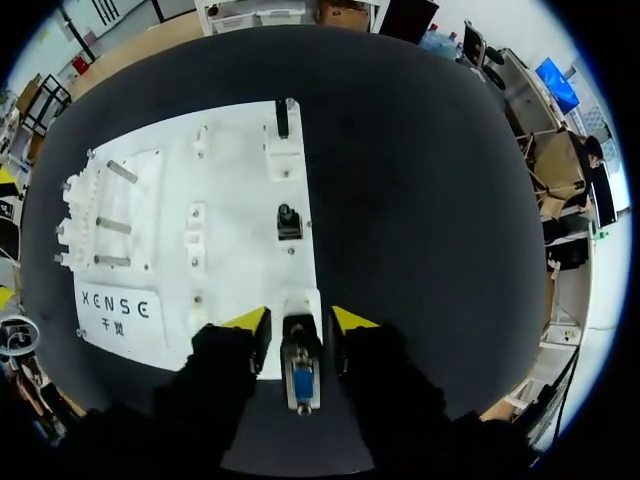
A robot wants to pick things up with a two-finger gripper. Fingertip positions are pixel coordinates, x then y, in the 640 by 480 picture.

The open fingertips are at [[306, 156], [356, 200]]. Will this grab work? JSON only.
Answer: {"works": false, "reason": "finger_hits_object"}

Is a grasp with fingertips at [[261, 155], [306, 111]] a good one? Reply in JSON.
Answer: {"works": true}

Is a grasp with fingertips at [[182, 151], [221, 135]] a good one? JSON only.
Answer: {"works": true}

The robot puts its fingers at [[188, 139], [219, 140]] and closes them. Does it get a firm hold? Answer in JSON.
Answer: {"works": true}

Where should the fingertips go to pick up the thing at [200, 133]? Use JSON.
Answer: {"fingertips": [[189, 137], [220, 142]]}

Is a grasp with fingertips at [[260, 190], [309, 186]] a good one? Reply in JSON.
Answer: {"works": false, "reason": "misses"}

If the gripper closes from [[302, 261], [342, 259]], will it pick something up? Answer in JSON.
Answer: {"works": false, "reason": "misses"}

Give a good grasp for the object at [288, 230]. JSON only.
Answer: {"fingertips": [[262, 229], [314, 223]]}

